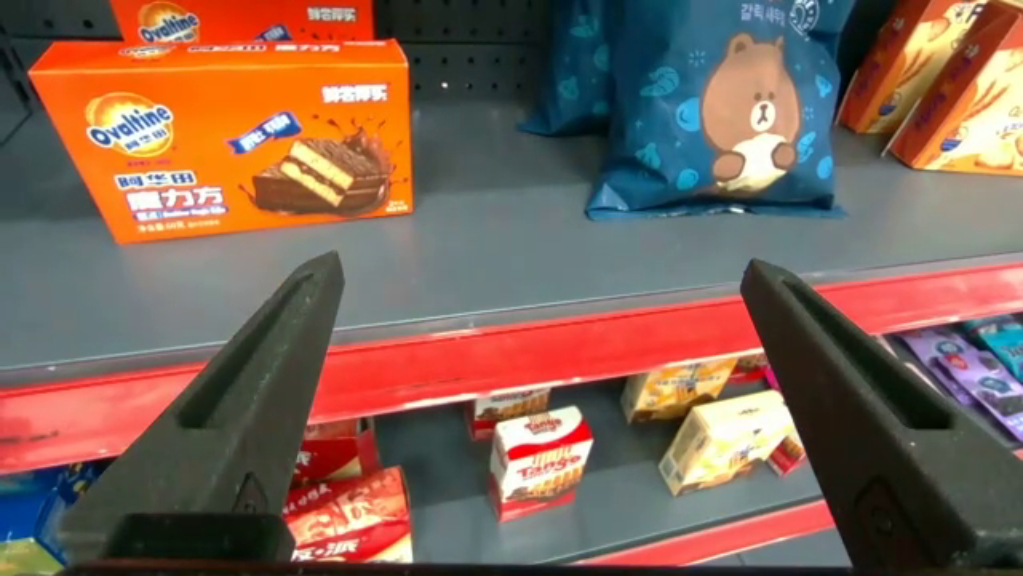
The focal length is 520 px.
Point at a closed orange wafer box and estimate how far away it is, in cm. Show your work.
Pixel: (222, 136)
Opposite edges: (221, 44), (221, 232)
Apparent size = 232 - 44 = 188 px
Physical size ≈ 11.1 cm
Depth = focal length * physical size / apparent size = 520 * 11.1 / 188 = 30.7 cm
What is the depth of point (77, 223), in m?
0.32
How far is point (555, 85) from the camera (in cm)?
46.7
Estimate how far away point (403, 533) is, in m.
0.55
